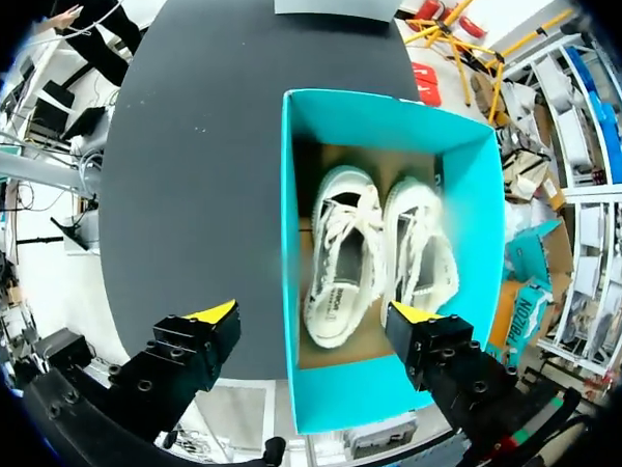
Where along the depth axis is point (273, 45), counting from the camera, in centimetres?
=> around 31.5 centimetres
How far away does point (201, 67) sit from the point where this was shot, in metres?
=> around 0.303 metres
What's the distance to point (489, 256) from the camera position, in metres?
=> around 0.232 metres
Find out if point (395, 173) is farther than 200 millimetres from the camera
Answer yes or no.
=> yes
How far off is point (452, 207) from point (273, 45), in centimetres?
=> around 45.9 centimetres
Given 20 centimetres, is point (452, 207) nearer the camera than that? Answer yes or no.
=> no
